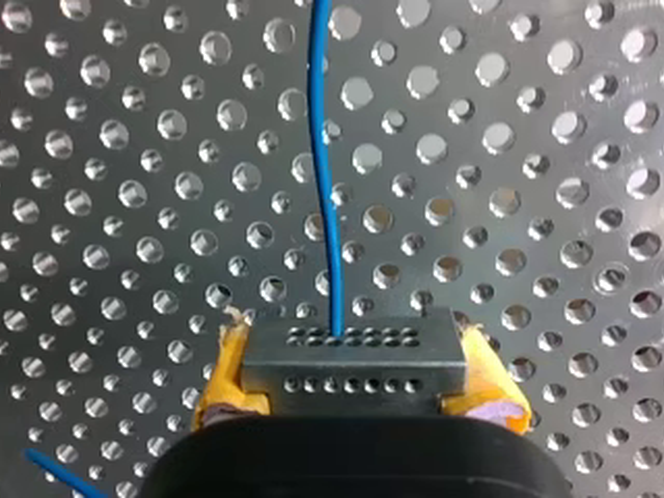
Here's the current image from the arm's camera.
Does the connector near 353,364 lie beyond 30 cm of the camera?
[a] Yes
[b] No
[b] No
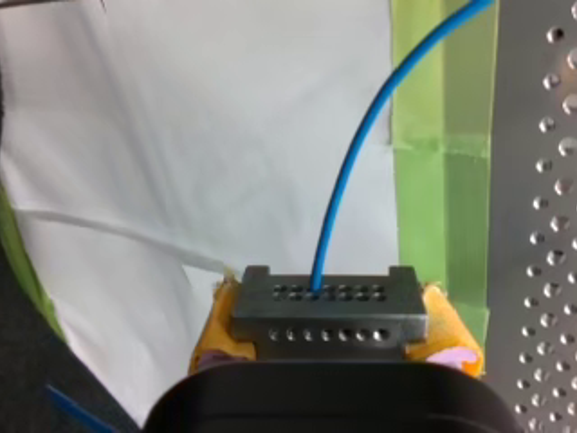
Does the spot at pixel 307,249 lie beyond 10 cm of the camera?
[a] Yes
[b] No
[a] Yes
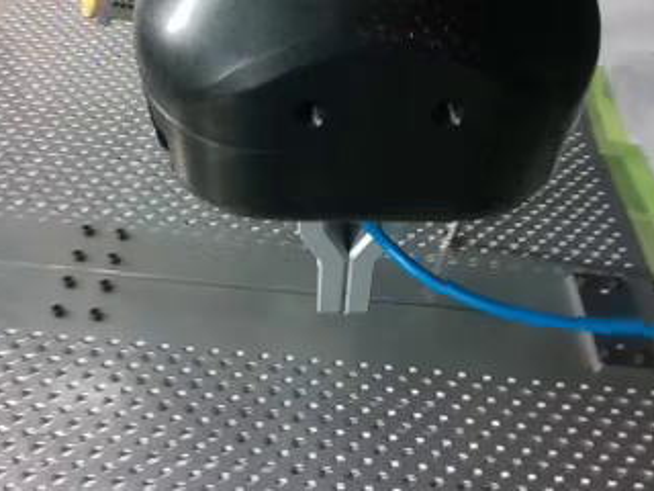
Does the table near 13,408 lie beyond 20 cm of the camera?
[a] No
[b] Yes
[b] Yes
